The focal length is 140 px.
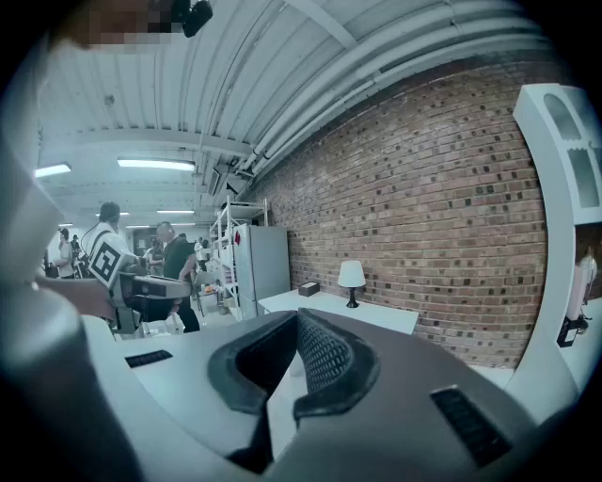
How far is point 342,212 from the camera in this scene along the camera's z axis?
1.231 m

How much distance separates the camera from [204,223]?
447.8cm

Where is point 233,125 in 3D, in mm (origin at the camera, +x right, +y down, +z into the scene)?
(-912, -1558, 1556)

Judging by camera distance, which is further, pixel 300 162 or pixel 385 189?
pixel 300 162

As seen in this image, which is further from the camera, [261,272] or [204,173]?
[204,173]

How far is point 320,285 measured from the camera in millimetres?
1473

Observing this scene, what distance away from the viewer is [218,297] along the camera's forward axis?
8.838 ft

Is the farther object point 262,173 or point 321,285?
point 262,173

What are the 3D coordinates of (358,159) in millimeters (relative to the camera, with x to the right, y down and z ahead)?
(500, -672, 1069)

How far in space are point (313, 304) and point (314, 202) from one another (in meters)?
1.011

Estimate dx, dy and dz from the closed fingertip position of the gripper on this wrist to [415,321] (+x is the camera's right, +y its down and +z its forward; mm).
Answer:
(723, 462, 560)

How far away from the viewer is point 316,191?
1.466 meters

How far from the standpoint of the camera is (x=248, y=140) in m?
1.915

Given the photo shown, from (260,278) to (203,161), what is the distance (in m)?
2.471

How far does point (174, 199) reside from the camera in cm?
354.1

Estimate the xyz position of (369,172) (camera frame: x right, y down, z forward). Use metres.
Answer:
(0.551, -0.525, 1.011)

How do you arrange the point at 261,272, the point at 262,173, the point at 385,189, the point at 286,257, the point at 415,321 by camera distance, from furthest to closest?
1. the point at 262,173
2. the point at 286,257
3. the point at 261,272
4. the point at 385,189
5. the point at 415,321

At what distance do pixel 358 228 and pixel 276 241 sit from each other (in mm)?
961

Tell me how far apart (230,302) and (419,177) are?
110.70 inches

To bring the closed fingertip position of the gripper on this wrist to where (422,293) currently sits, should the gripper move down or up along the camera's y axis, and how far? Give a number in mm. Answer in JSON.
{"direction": "down", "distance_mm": 310}

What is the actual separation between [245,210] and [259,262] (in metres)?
1.062

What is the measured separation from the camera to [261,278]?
59.81 inches

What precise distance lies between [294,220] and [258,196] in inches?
49.99

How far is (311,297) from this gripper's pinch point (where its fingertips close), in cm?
133.1

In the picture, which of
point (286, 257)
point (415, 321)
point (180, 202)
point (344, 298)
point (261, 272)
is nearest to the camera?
point (415, 321)

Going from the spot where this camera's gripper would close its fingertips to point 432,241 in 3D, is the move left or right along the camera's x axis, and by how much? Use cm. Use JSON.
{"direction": "right", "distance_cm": 83.7}

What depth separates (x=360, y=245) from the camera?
3.641 feet
